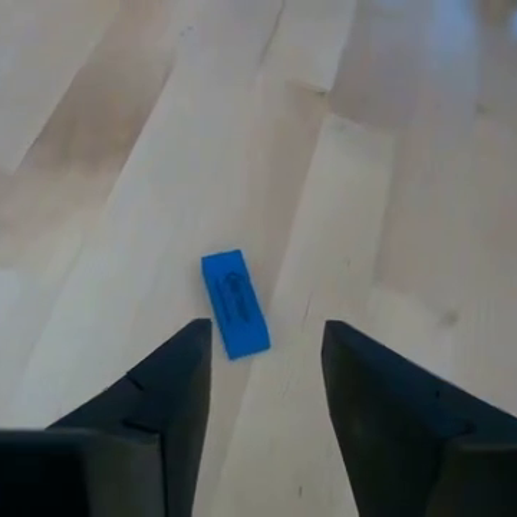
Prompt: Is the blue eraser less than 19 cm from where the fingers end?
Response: Yes.

